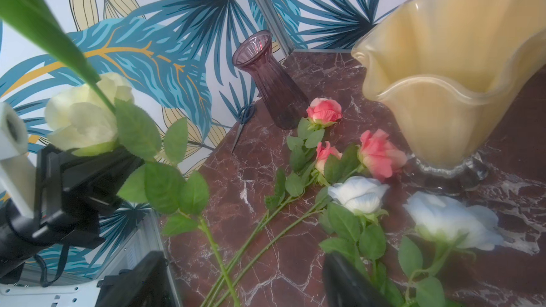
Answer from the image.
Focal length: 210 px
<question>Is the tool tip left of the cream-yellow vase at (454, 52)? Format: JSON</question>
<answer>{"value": true}</answer>
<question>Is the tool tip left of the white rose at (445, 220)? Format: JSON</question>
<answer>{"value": true}</answer>
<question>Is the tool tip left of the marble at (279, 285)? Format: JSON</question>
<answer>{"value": true}</answer>
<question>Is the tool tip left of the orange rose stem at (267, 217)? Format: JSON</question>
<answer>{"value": true}</answer>
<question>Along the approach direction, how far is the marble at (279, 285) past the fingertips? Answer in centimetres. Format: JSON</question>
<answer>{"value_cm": 16.1}</answer>
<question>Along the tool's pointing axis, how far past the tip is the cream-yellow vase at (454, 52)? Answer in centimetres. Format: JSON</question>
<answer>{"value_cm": 18.4}</answer>
